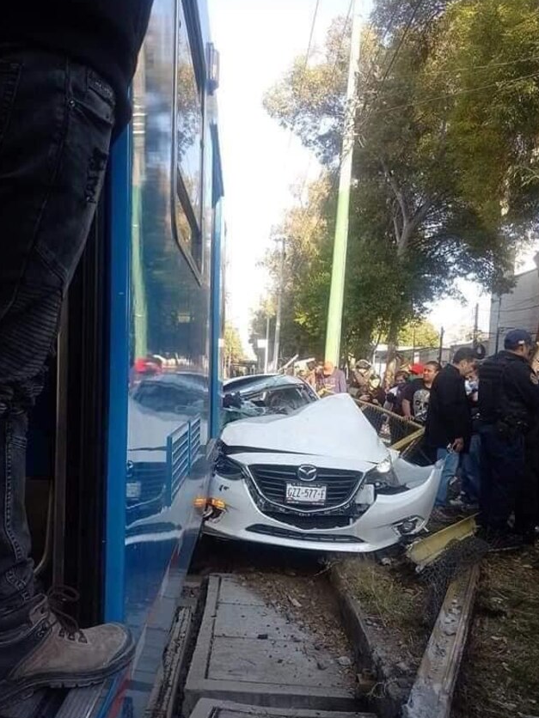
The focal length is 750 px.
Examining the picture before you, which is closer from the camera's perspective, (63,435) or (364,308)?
(63,435)

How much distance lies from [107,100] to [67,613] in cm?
103

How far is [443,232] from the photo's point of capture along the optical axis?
1060 inches

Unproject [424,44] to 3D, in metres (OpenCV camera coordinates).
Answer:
(4.36, -8.88, 21.56)

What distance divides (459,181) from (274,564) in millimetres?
14694

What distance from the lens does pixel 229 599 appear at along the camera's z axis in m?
5.23

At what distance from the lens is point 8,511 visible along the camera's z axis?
1290 mm

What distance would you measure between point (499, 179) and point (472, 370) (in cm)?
624

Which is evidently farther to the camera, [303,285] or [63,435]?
[303,285]

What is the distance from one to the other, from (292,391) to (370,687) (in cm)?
569

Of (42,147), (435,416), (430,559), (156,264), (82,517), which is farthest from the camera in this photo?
(435,416)

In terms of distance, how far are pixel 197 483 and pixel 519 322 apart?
36.1m

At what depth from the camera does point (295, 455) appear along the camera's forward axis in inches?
230

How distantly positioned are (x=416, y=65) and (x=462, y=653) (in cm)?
2068

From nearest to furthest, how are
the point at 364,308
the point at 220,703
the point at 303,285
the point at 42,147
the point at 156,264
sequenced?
the point at 42,147, the point at 156,264, the point at 220,703, the point at 364,308, the point at 303,285

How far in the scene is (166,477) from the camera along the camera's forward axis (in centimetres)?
229

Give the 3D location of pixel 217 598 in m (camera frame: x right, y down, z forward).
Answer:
(-0.36, 1.69, 5.21)

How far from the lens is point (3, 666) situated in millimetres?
1239

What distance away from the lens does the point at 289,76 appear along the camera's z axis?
28520mm

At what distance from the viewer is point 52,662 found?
1.28m

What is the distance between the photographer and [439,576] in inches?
204

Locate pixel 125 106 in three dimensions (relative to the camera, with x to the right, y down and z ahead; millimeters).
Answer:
(-259, -455, 1349)
